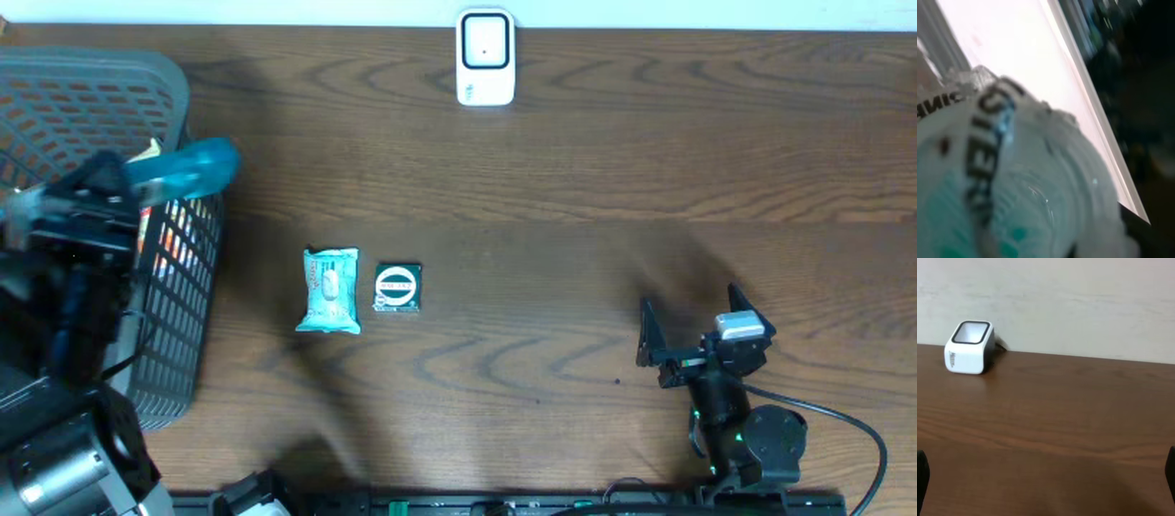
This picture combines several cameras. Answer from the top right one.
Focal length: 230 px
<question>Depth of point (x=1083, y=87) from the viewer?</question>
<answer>It's 22.4 inches away.</answer>
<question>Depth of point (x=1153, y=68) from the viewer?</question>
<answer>It's 102.6 inches away.</answer>
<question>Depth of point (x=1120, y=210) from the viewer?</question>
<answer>It's 3.3 inches away.</answer>
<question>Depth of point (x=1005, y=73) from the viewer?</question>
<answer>It's 22.5 inches away.</answer>
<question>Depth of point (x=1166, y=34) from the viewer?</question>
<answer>It's 99.7 inches away.</answer>
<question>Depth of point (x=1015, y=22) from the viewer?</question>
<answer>It's 20.2 inches away.</answer>
